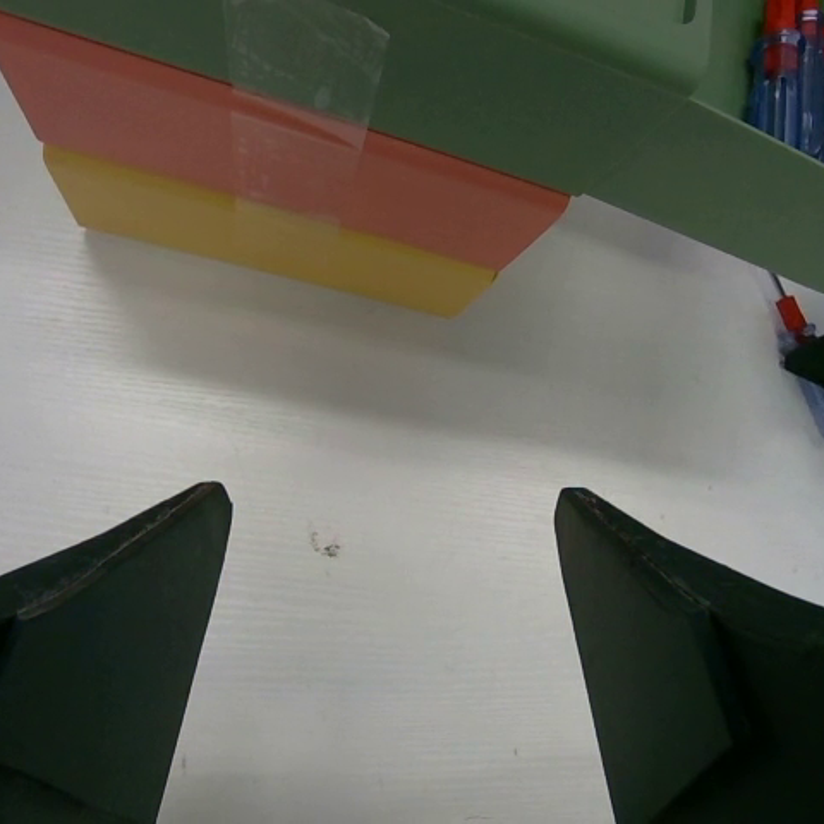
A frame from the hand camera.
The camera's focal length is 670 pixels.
Align with the yellow bottom drawer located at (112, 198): left or right?
Answer: left
Does the TCP fall short of the yellow bottom drawer after 4.6 inches along its heading? Answer yes or no.
Answer: yes
